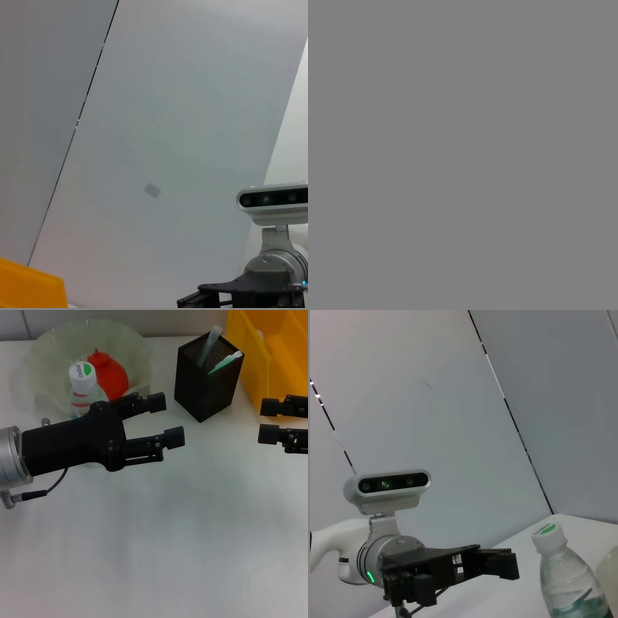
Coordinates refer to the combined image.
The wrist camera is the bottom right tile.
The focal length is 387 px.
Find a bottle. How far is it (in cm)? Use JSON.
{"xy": [568, 579], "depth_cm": 38.0}
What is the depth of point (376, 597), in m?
0.86
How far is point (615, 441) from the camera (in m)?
0.68
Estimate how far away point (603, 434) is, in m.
0.69
